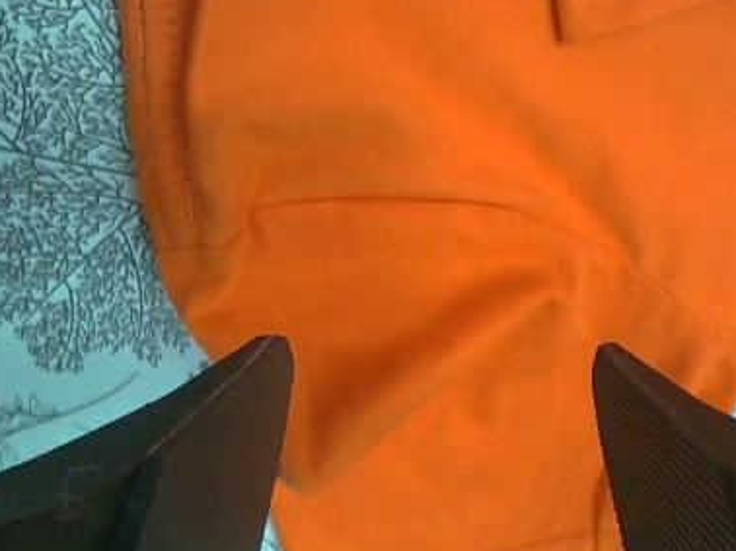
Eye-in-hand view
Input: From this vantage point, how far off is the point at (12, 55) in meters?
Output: 0.179m
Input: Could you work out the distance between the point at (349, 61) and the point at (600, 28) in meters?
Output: 0.073m
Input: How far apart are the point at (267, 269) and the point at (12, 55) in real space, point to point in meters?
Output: 0.078m
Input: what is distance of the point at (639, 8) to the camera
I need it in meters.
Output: 0.210m
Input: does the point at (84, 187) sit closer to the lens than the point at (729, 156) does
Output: yes
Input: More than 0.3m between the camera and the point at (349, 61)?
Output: no
